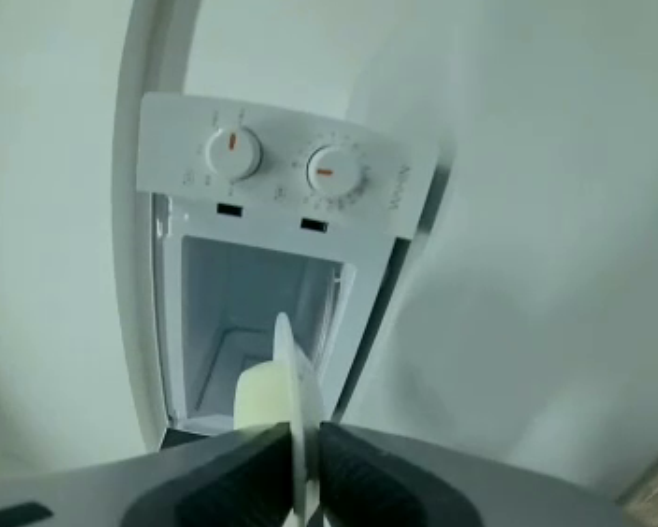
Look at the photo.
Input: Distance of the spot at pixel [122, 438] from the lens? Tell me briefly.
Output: Depth: 111.4 cm.
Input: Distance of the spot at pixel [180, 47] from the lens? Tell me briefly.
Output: Depth: 71.8 cm.
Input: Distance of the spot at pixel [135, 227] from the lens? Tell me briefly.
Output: Depth: 89.3 cm.
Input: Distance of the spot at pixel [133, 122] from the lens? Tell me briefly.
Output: Depth: 73.4 cm.
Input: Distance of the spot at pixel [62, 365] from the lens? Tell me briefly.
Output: Depth: 91.9 cm.
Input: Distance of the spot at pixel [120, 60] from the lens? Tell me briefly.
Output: Depth: 59.1 cm.
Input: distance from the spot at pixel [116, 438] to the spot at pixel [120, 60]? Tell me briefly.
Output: Around 170.5 cm, point to point.
